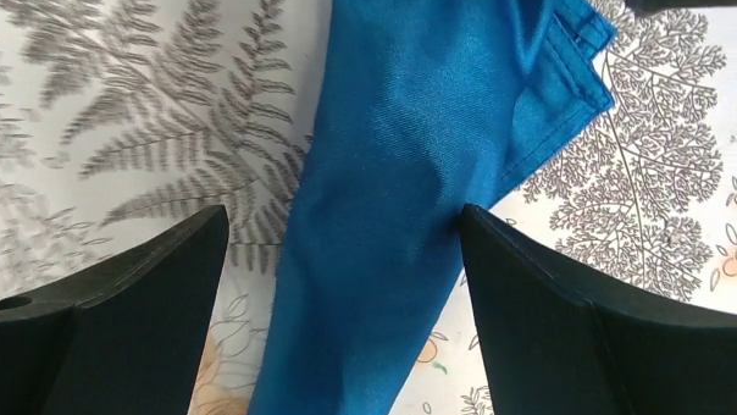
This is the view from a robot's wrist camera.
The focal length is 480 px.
Q: lateral offset of the cloth located at (459, 83) from the end effector's fingertips. Measure in centimeters. Use a full sentence.
The left-right offset of the cloth located at (459, 83) with respect to the end effector is 3.4 cm to the right.
What is the remaining forward travel for the fingers to reach the cloth located at (459, 83)? Measure in centimeters. Use a full sentence.
Projected onto the approach axis, the distance from the fingertips to the cloth located at (459, 83) comes to 2.5 cm.
